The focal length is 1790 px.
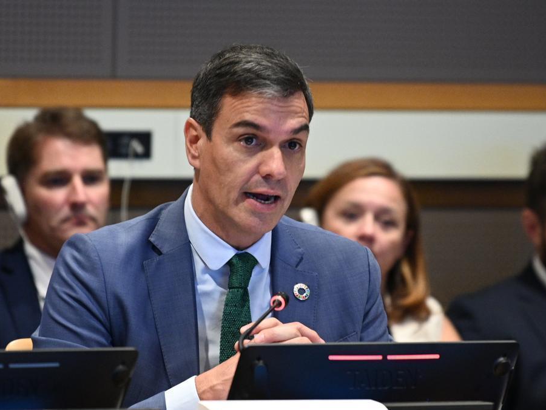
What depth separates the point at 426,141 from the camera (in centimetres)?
750

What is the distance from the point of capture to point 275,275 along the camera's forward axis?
13.4 feet

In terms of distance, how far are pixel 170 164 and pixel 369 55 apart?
0.94 metres

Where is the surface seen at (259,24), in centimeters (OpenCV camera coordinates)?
(-6, -73, 726)

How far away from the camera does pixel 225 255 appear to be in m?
4.03

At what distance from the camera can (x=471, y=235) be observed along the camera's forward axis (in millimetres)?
7859

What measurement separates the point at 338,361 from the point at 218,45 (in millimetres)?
4380

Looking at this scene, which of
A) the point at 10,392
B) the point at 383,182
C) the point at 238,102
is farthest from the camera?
the point at 383,182

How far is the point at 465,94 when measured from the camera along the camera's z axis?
748 cm

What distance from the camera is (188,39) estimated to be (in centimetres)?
721

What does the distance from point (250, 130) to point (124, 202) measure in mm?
3398

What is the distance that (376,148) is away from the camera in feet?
24.4

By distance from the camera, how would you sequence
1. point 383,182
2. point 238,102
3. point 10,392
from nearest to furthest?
point 10,392, point 238,102, point 383,182

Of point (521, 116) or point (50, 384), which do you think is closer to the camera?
point (50, 384)

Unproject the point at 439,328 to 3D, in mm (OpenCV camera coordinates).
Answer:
(609, 453, 6568)

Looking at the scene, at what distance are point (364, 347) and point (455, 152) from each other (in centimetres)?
464

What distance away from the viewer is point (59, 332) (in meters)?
3.77

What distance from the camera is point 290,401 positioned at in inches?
114

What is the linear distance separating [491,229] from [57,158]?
7.33 feet

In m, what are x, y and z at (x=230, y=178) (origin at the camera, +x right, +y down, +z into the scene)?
(-0.09, -0.06, 3.86)

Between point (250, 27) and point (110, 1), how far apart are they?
1.90 ft

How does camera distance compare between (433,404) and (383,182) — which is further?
(383,182)

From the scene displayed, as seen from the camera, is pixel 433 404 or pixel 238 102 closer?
pixel 433 404
